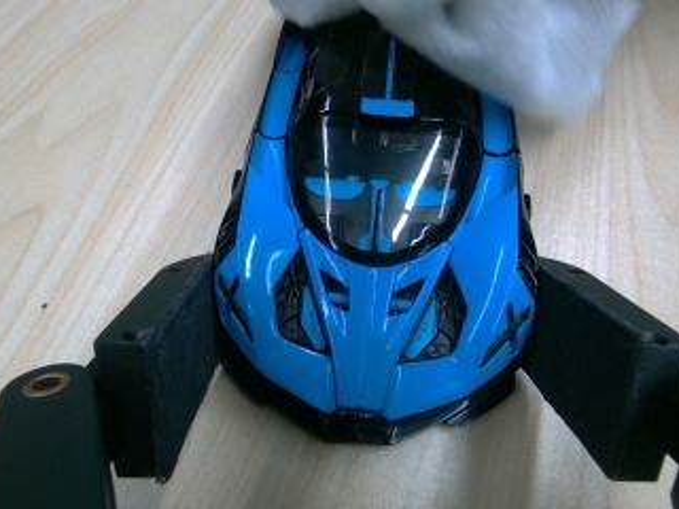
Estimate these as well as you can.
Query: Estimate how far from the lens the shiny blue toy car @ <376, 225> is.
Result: About 0.086m.
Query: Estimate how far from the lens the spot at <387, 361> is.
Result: About 0.080m.
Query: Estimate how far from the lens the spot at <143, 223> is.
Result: About 0.126m.
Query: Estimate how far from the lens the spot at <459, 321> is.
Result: About 0.081m.
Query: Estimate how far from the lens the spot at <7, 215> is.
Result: About 0.127m.
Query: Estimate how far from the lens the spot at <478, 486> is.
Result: About 0.096m.
